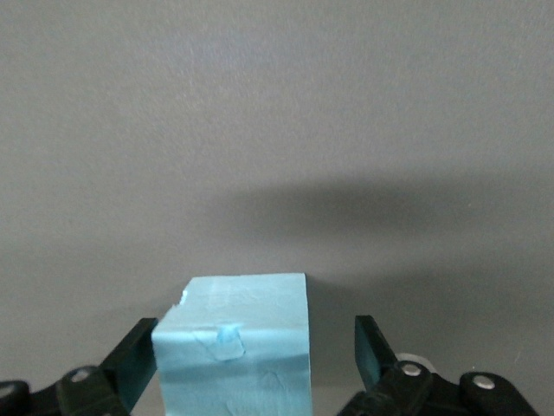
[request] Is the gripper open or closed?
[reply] Open
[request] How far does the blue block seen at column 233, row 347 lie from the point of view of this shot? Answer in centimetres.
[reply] 12.5cm
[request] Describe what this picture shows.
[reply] A light blue block with a slightly worn surface sits between two black gripper fingers against a plain grey surface.
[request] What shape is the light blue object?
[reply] Boxy, like a cube
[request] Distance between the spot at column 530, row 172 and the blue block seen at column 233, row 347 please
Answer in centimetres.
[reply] 16.4cm
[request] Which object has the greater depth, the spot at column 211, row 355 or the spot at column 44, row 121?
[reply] The spot at column 44, row 121
